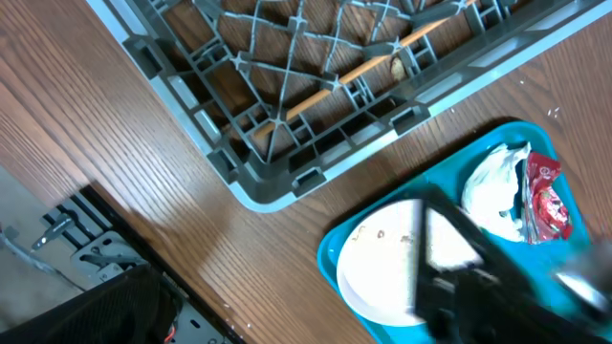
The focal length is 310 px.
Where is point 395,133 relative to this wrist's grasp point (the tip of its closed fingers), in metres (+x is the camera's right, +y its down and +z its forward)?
(0.070, -0.065, 0.147)

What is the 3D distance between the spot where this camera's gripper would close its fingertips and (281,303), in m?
0.35

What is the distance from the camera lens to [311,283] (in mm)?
409

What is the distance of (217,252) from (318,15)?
293 millimetres

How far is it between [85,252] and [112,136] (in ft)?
0.44

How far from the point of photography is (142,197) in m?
0.36

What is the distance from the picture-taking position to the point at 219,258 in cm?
38.9

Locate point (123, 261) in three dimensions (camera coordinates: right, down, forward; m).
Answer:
(-0.208, 0.101, 0.350)

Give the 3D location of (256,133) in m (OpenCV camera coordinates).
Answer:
(-0.052, -0.041, 0.324)

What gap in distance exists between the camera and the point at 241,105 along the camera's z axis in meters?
0.32

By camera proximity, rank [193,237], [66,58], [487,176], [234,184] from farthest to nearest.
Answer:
1. [193,237]
2. [487,176]
3. [66,58]
4. [234,184]

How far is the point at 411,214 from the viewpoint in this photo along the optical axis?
1.229 ft

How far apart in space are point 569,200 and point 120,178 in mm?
530

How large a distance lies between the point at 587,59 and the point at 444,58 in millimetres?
168

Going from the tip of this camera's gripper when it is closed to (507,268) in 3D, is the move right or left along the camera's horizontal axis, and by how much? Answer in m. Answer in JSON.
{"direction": "right", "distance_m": 0.108}

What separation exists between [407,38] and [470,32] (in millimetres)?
80

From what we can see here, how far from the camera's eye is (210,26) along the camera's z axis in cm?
29.1

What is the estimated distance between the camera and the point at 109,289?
74mm

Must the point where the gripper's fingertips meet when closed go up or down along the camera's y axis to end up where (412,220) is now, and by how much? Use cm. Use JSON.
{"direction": "down", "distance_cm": 2.3}

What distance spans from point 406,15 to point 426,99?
9.9 cm

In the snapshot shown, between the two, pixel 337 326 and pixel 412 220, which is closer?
pixel 412 220

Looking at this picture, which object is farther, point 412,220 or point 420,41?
point 412,220

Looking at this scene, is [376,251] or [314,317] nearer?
[376,251]

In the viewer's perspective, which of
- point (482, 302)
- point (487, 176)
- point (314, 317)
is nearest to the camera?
point (482, 302)

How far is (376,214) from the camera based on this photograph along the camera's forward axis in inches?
14.49

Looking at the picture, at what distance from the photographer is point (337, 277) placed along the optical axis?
0.39m

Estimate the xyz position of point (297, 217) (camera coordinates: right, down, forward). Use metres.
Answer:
(-0.011, 0.054, 0.377)
